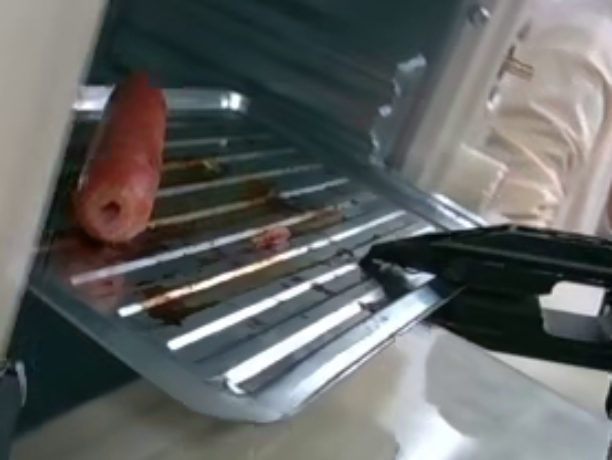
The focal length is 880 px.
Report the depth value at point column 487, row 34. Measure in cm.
39.6
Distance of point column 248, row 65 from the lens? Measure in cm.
44.7
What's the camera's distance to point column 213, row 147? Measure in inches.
14.5
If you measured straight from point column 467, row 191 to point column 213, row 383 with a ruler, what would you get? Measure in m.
0.274
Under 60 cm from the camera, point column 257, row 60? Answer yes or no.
Yes.
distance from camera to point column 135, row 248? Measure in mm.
245
